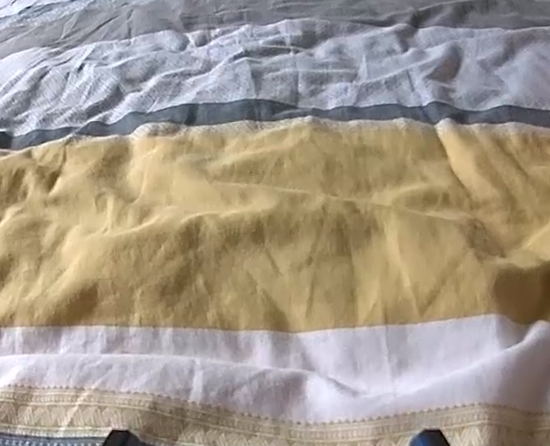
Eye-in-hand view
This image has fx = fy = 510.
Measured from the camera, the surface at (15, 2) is 0.798 m away.
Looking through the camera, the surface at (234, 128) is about 0.334 m away.
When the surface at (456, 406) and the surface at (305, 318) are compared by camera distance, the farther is the surface at (305, 318).
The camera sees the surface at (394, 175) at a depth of 0.288 m.
